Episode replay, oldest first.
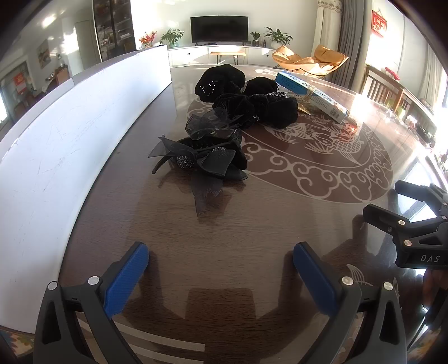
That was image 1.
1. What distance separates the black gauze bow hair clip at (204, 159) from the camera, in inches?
5.1 inches.
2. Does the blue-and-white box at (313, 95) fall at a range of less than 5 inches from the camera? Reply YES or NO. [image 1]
NO.
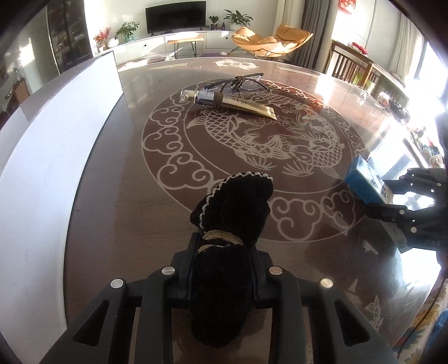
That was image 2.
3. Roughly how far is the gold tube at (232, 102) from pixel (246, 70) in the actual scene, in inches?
8.4 inches.
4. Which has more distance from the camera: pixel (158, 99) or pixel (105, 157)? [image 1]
Pixel (158, 99).
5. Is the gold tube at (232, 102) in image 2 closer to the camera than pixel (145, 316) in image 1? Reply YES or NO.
NO.
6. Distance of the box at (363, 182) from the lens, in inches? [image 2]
5.4 inches.
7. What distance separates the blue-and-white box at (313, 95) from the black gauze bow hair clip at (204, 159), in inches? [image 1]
9.6 inches.
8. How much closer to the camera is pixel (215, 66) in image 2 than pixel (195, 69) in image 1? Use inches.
2.6 inches.
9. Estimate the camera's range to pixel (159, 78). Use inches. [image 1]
10.6 inches.
